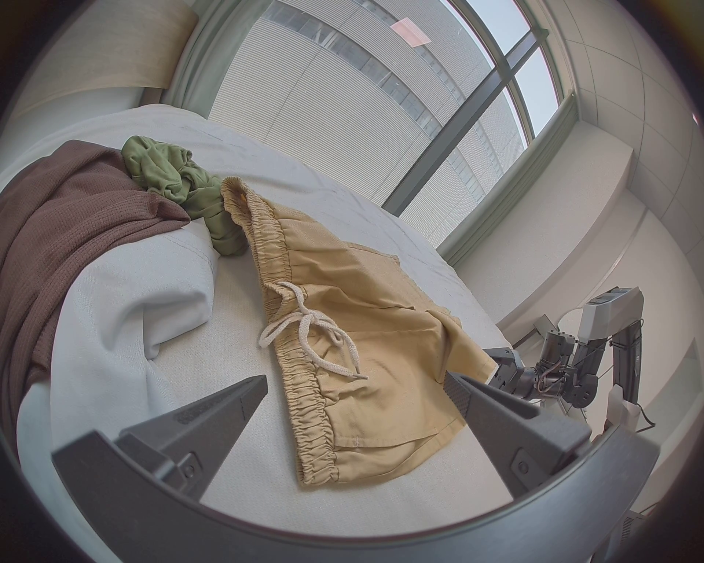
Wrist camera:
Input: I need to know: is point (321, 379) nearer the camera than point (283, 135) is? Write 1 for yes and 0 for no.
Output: 1
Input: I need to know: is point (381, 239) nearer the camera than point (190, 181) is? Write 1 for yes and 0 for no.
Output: 0
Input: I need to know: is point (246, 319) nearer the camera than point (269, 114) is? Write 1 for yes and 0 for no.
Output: 1
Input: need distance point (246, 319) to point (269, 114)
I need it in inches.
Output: About 45.0 inches
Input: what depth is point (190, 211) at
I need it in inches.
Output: About 6.1 inches
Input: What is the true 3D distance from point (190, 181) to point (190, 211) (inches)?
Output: About 1.5 inches
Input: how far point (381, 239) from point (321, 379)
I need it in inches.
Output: About 21.1 inches
